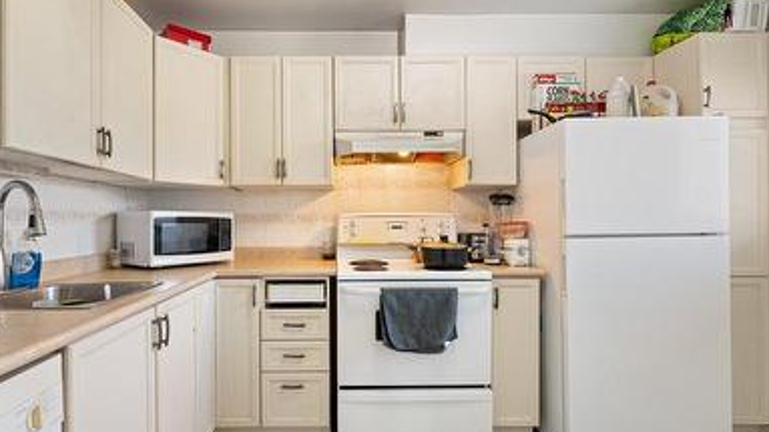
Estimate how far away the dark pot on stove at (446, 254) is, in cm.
258.4
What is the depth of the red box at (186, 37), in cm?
273.0
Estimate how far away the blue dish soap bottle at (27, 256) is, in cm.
179.5
